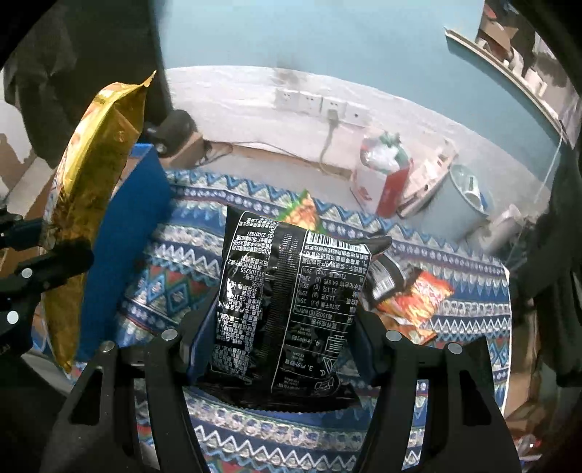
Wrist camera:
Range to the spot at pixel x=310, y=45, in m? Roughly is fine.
0.52 metres
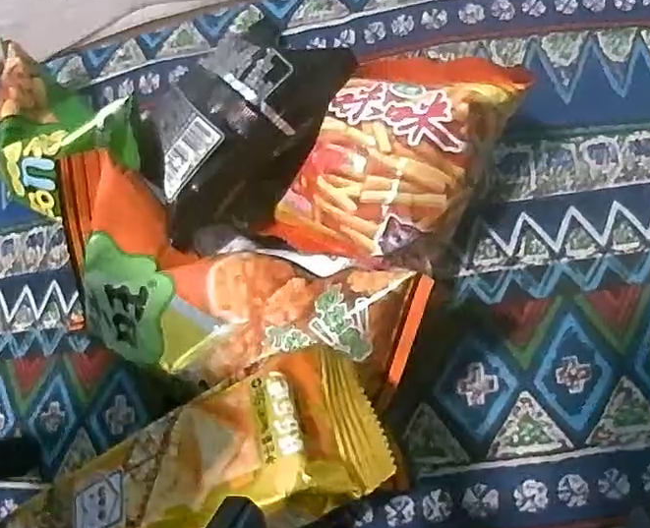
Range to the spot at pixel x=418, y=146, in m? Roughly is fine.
0.19 metres
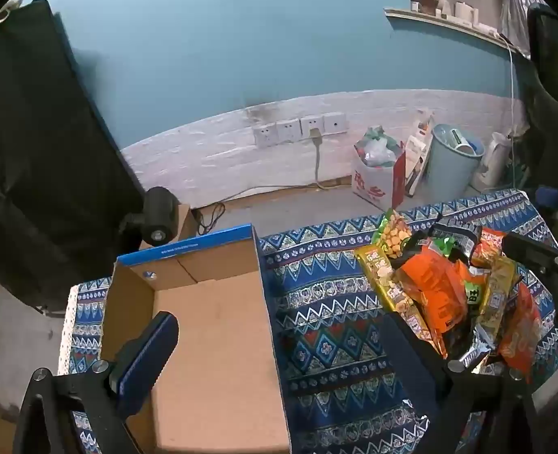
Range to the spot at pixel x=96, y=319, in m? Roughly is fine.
0.39 metres
